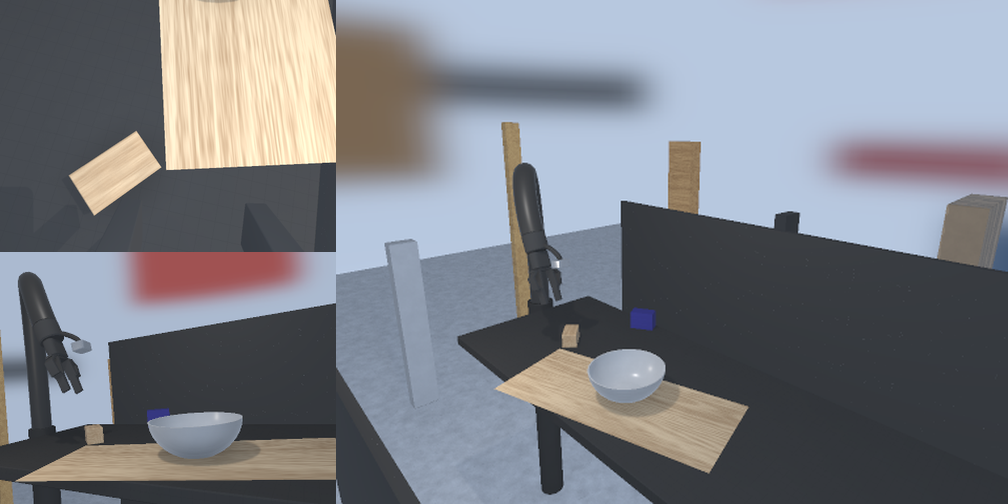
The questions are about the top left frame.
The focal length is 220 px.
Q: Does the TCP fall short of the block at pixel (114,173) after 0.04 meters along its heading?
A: yes
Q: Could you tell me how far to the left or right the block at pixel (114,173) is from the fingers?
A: left: 6 centimeters
